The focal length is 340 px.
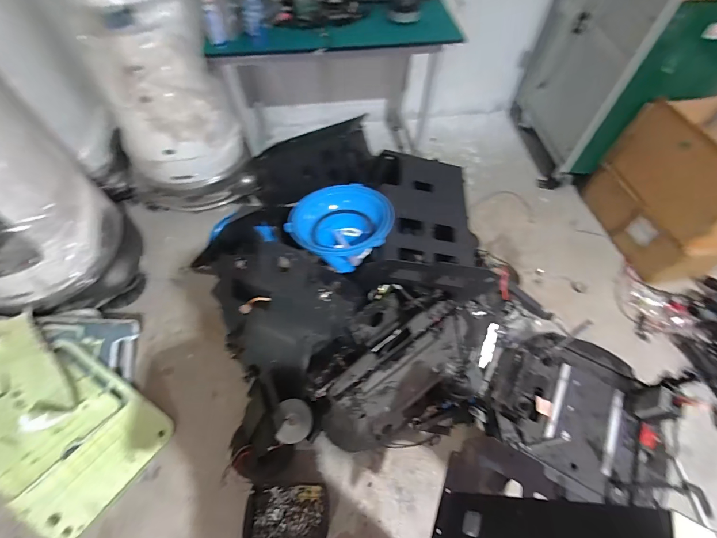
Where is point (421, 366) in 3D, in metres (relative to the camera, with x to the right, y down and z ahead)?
(0.195, 0.302, 1.051)

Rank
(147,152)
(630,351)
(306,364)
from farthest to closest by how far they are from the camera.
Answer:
(147,152) → (630,351) → (306,364)

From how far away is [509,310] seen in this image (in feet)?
4.430

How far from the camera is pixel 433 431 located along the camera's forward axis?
3.989 ft

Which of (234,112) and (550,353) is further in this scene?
(234,112)

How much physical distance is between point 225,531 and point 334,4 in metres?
1.953

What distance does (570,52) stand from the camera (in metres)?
1.549

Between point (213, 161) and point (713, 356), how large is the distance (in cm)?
226.7

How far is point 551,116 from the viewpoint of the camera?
1.761 meters

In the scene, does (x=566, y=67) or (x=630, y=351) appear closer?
(x=630, y=351)

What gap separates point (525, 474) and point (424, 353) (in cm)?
37.7

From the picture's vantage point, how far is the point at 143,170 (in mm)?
1602

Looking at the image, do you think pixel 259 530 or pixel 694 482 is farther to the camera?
pixel 694 482

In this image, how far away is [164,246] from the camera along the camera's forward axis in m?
1.678

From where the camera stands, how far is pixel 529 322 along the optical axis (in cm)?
143.9

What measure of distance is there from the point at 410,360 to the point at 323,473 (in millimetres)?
500

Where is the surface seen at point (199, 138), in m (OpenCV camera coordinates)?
(-0.717, -0.587, 1.529)

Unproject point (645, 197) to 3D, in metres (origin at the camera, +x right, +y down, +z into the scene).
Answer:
(1.265, -0.313, 1.494)

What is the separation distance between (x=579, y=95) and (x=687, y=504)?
64.31 inches

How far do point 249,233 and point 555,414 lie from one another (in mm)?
1344

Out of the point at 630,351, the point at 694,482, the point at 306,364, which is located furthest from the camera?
the point at 630,351

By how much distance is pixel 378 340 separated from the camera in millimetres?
984

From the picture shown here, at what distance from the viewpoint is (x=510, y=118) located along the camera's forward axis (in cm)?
223.2
